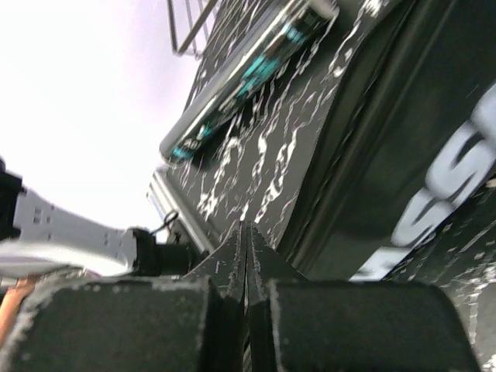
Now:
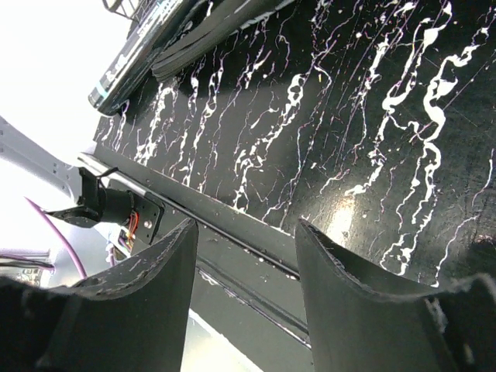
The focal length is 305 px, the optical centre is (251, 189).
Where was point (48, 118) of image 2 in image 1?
[125, 141]
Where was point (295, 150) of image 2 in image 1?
hidden
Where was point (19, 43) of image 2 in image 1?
[99, 73]
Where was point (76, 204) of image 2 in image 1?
[131, 270]
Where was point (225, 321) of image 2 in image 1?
out of view
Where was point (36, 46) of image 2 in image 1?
[114, 74]
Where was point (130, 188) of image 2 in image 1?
[190, 239]
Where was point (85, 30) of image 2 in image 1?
[161, 51]
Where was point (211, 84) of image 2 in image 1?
[279, 158]
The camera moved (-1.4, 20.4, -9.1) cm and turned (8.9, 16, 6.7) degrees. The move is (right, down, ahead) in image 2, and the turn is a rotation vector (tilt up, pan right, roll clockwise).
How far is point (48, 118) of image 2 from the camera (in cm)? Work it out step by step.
In image 1: (125, 141)
Lens distortion: small
Corrected for the turn = (125, 141) rotated by (-8.9, -16, -6.7) degrees = (8, 208)
Disparity in y = 208 − 118 = 90 px
Pixels from centre = 208 − 189 = 19 px
Depth = (focal length × move down − pixels from centre × move ahead) ÷ disparity = (305 × 20.4 − 19 × (-9.1)) ÷ 90 = (6222 − (-172.9)) ÷ 90 = 6394.9 ÷ 90 = 71.1 cm
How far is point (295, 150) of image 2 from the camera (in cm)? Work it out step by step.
In image 1: hidden, so can't triangulate
Estimated depth ≈ 39.0 cm
